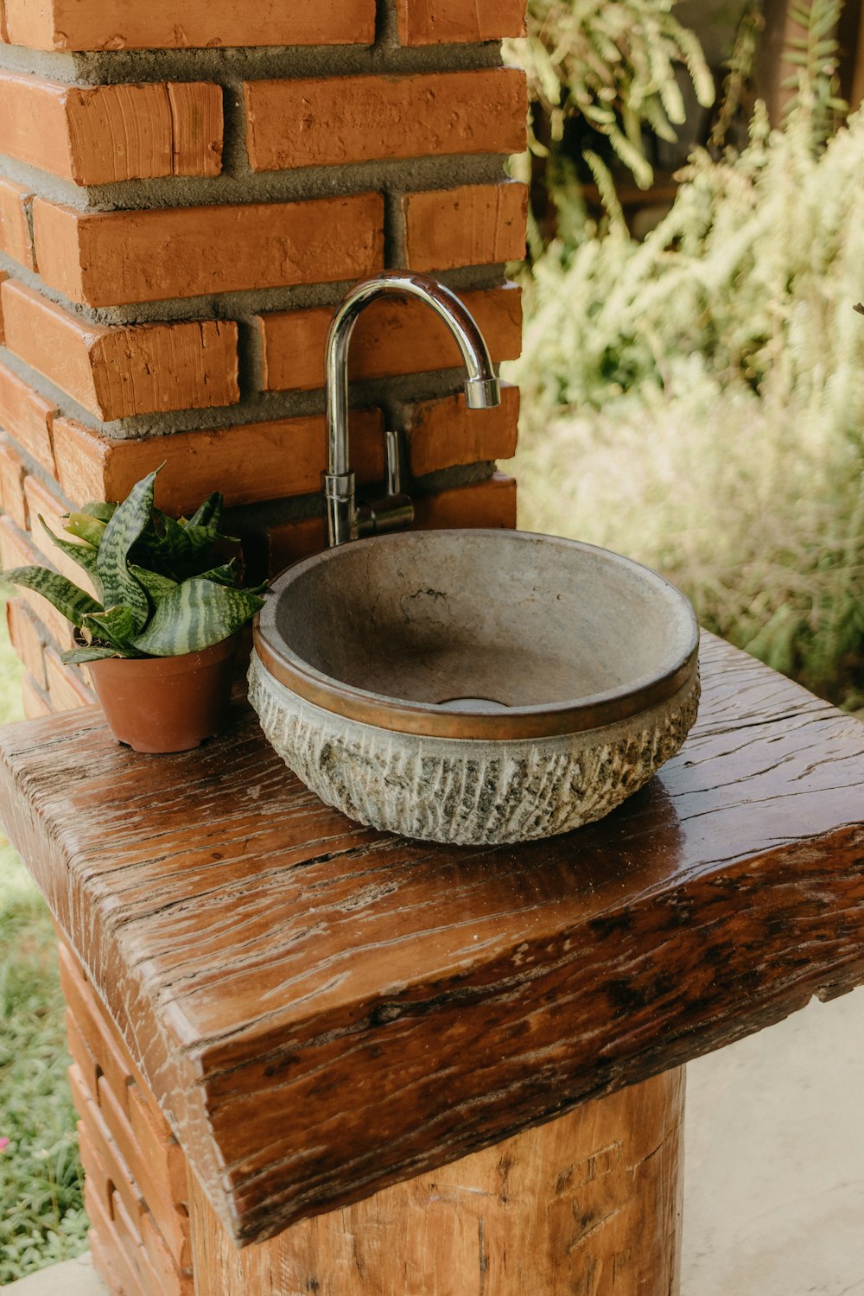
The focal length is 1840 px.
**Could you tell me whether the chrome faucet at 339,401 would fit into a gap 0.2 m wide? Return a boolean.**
True

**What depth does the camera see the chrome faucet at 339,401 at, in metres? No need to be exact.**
1.5

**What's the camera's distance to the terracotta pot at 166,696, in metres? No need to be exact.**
1.4

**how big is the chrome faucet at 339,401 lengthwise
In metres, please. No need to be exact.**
0.2

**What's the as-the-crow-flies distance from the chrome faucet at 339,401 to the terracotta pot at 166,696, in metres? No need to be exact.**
0.3

